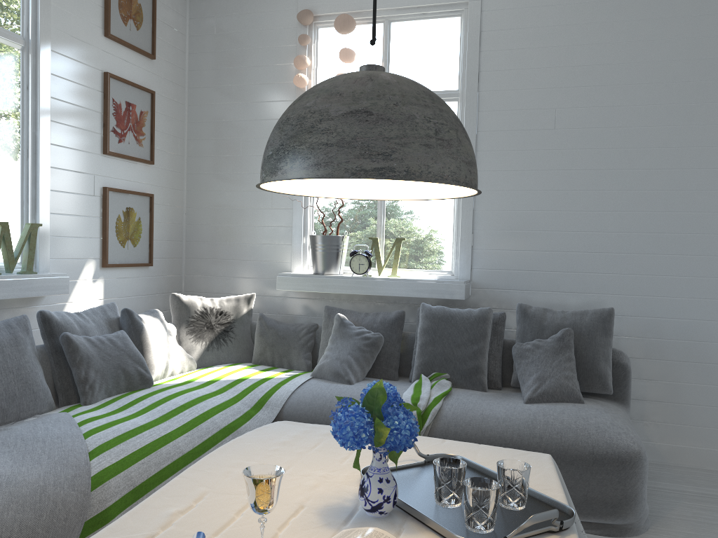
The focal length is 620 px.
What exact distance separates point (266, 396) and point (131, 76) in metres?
2.68

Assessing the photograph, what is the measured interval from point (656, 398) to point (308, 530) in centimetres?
358

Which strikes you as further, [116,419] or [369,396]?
[116,419]

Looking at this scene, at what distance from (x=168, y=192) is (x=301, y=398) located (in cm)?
236

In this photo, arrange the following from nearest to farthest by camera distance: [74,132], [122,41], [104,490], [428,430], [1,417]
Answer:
[104,490] → [1,417] → [428,430] → [74,132] → [122,41]

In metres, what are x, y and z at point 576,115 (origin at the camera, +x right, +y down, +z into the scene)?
(1.57, -1.19, 4.47)

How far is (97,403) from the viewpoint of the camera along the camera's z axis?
344 cm

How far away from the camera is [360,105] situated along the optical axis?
4.68 ft

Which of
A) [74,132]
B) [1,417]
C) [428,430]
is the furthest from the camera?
[74,132]

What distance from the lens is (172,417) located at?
10.7 ft

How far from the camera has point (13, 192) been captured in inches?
150

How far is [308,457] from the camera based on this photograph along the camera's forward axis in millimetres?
2125

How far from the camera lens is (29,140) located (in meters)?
3.87

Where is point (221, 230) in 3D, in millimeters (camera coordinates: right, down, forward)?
(-1182, -433, 5362)

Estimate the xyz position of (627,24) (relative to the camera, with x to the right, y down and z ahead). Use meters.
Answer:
(1.88, -1.79, 4.35)

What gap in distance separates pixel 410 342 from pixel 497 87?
2.00 meters

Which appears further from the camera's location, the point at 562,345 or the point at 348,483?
the point at 562,345

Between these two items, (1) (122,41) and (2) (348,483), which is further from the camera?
(1) (122,41)

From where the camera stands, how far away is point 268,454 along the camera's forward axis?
2.14 m

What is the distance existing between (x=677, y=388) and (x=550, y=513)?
332cm

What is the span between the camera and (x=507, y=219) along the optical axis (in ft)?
15.2

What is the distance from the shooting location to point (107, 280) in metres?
4.56

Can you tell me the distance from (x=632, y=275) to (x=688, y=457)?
4.33 ft
